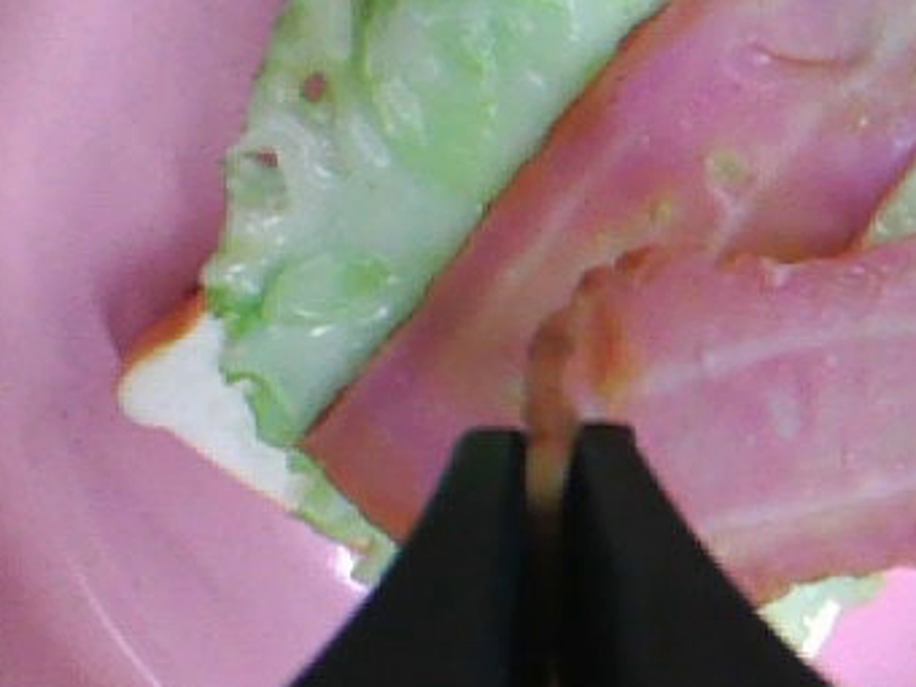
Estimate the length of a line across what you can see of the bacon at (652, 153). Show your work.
Real size: about 3.4 cm
Endpoints: (583, 95), (770, 254)
Size in the image = sqrt((770 - 583)^2 + (254 - 95)^2) = 245 px
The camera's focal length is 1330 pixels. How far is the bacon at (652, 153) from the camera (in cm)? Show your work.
Distance = focal length * real size / size in the image = 1330 * 3.4 / 245 = 18.5 cm
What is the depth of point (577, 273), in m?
0.178
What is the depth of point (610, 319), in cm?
17.1
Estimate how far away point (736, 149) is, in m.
0.181
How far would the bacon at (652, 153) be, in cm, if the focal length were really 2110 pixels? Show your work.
Distance = focal length * real size / size in the image = 2110 * 3.4 / 245 = 29.3 cm
